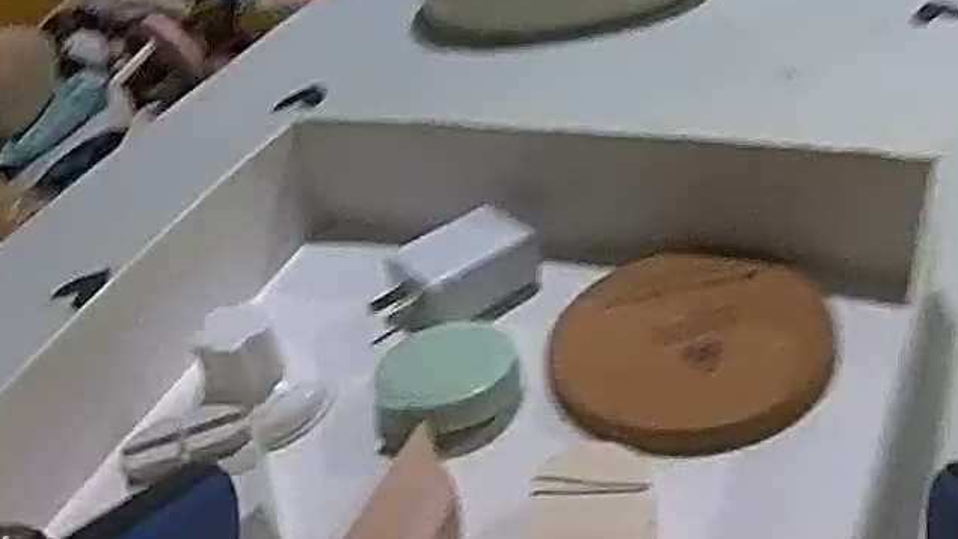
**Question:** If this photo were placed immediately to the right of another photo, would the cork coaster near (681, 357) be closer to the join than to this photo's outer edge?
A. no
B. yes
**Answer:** A

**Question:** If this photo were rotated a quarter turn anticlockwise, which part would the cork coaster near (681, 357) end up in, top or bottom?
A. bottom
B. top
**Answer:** B

